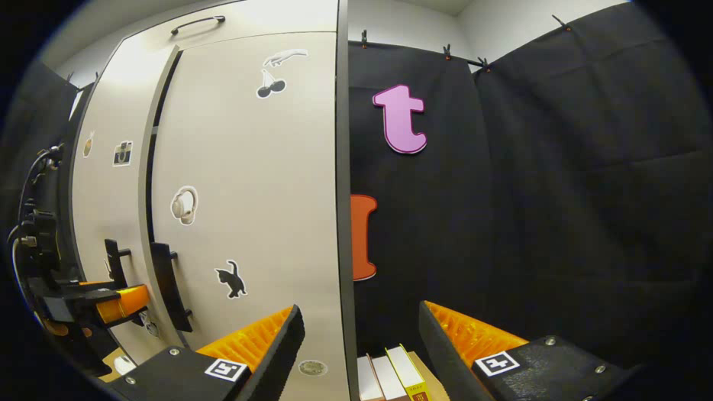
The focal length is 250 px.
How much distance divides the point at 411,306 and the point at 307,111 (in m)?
0.750

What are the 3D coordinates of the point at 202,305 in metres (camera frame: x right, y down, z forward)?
(-0.199, 0.156, 0.245)

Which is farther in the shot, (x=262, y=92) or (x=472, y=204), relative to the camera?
(x=472, y=204)

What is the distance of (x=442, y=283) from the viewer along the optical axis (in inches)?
29.82

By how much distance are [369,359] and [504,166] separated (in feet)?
2.711

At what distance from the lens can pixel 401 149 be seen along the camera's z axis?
29.35 inches

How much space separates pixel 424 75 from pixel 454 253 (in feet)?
2.469

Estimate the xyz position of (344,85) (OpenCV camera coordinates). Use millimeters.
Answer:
(-15, -162, 274)

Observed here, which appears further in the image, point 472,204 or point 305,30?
point 472,204

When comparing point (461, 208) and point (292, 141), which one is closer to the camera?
point (292, 141)

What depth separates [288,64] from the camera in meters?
0.268

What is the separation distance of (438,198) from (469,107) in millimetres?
437

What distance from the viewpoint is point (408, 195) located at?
0.749m

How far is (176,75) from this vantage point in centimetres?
24.5

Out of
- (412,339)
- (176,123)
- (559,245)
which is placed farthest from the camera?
(412,339)

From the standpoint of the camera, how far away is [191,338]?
0.785 ft

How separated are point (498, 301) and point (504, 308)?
45mm

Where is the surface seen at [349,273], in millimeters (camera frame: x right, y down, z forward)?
(-8, 95, 269)

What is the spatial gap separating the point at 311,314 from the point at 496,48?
191.7 centimetres

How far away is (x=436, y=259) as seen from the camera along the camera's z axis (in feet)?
2.494

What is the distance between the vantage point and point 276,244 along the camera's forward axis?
0.258 meters

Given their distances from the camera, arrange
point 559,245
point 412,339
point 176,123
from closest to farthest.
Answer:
point 176,123, point 559,245, point 412,339

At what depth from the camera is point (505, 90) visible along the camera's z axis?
755mm
